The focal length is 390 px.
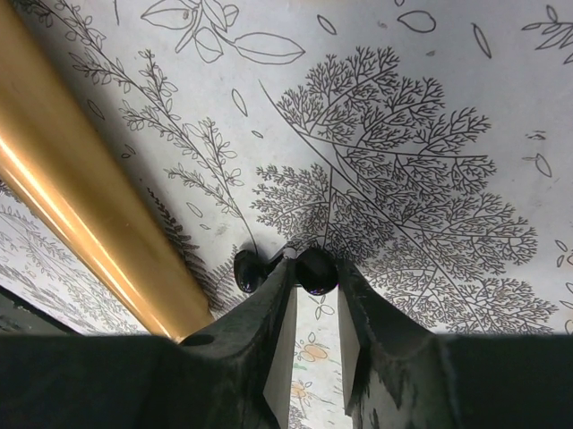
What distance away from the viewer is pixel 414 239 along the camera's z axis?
128 mm

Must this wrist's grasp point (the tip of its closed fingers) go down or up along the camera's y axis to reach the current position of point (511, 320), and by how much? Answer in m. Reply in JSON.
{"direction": "down", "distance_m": 0.019}

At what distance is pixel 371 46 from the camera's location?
0.310 ft

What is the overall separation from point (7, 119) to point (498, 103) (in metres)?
0.14

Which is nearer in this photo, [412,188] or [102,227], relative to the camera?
[412,188]

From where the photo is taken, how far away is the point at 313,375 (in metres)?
0.23

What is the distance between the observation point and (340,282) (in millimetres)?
121

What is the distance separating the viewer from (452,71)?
9.0cm

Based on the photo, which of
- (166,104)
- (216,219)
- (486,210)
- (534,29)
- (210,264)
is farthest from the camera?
(210,264)

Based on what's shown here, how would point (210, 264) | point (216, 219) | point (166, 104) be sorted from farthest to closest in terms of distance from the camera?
1. point (210, 264)
2. point (216, 219)
3. point (166, 104)

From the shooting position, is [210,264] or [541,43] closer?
[541,43]

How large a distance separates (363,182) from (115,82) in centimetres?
9.0

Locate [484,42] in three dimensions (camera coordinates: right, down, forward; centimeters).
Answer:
(4.5, -3.9, 8.4)

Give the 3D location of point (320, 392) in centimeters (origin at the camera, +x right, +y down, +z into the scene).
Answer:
(2.1, 11.0, 23.6)

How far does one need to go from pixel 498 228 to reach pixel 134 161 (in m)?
0.14

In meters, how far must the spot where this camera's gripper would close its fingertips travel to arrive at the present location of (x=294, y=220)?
0.02

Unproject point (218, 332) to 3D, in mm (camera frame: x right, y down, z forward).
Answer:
(-14, 24, 79)

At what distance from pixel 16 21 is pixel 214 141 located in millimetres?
64

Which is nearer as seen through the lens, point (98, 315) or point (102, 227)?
point (102, 227)

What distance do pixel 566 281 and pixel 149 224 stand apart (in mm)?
153

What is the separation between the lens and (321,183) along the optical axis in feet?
0.42

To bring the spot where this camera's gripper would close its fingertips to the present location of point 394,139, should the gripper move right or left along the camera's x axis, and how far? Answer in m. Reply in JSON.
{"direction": "right", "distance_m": 0.019}

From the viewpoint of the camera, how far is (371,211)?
0.13 metres

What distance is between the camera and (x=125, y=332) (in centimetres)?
29.2

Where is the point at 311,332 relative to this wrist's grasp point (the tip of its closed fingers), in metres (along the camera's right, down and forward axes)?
(0.000, 0.040, 0.045)

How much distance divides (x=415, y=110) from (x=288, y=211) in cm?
6.1

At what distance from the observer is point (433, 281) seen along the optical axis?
0.14 meters
